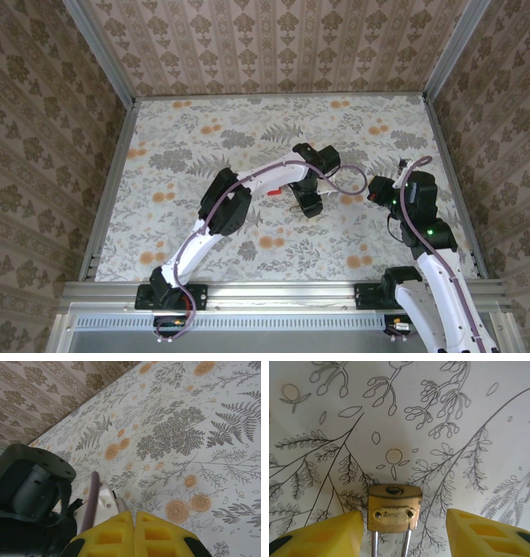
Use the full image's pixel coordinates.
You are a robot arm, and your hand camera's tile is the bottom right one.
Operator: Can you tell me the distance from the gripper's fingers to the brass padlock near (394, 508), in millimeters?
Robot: 14
